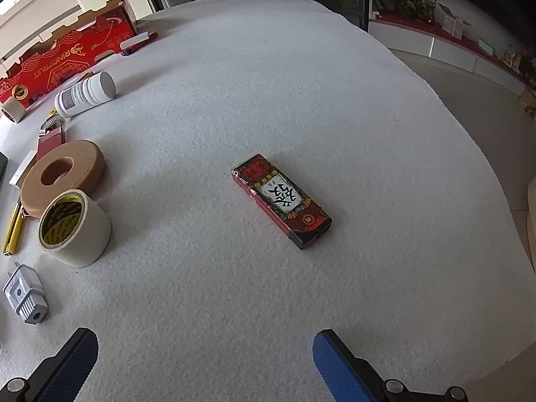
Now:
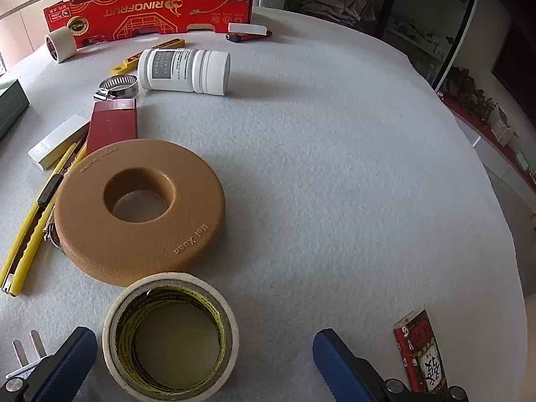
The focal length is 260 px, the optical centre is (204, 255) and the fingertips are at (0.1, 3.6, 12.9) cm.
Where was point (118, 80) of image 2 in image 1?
[51, 120]
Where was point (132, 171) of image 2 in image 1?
[54, 163]
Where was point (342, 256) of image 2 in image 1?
[182, 151]
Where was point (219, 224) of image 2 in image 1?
[94, 166]
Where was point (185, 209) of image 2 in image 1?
[77, 167]
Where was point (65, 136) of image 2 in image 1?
[26, 165]
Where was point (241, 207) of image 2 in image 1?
[117, 155]
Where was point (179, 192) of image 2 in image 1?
[75, 161]
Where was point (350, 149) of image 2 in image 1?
[199, 87]
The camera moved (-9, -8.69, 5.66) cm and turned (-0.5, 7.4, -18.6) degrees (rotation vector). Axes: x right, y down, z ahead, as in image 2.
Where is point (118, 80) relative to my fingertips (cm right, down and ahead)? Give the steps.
Match in image 1: (51, 120)
Lens distortion: too large to triangulate
Depth by eye ≈ 17.9 cm
Right of the camera ≈ -7.5 cm
Down from the camera ≈ -15.2 cm
From the fingertips = (right, down, depth) − fingertips = (-7.5, -15.2, 17.9) − (0.1, 3.6, 12.9) = (-7.6, -18.8, 5.0) cm
Between the fingers? no
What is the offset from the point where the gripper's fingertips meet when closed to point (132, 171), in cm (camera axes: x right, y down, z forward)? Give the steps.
Match in image 1: (54, 163)
Lens distortion: too large to triangulate
Depth by eye ≈ 12.3 cm
Right of the camera ≈ -3.6 cm
Down from the camera ≈ -4.3 cm
From the fingertips = (right, down, depth) − fingertips = (-3.6, -4.3, 12.3) − (0.1, 3.6, 12.9) = (-3.7, -7.9, -0.6) cm
Between the fingers? no
